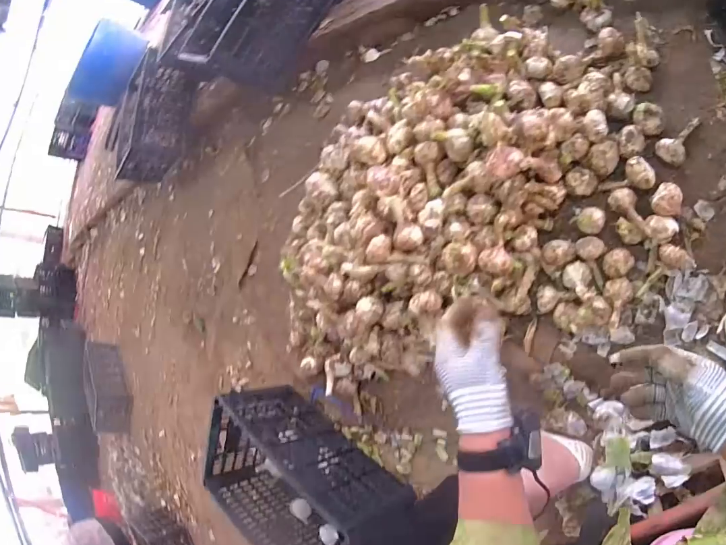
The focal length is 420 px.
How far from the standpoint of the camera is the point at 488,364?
36.5cm

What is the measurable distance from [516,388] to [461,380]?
0.351 m

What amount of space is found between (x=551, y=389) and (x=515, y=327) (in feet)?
0.402

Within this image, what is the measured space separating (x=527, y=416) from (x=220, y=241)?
1.122 m

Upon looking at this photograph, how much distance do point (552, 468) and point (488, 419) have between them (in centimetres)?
27.4

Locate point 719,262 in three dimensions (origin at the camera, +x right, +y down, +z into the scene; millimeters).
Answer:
(541, -19, 462)

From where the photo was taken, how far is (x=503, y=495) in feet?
1.076

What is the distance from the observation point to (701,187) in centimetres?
47.1

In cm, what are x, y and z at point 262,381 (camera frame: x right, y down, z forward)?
(-28.9, 29.2, 110.1)

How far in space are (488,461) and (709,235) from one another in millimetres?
496

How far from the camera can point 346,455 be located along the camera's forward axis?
84.4cm

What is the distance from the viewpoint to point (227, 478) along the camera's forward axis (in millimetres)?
970

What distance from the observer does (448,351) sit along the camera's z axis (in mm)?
401

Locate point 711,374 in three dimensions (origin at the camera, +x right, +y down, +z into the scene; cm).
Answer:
(29.2, 9.1, 25.5)

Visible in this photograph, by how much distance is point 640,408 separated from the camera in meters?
0.326

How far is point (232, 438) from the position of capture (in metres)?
0.940

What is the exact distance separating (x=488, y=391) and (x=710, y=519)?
27.1 centimetres

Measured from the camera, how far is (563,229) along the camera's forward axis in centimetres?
62.1
